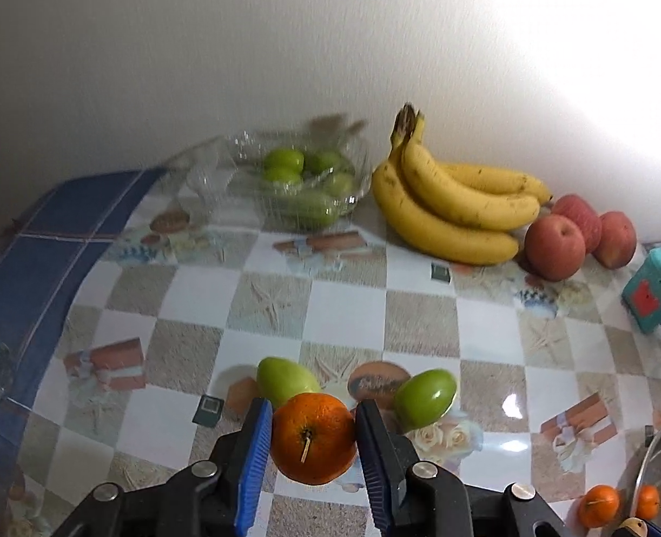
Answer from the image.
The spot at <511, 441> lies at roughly 8 in from the camera.
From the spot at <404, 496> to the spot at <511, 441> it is 8 in.
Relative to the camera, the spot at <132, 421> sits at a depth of 8 in.
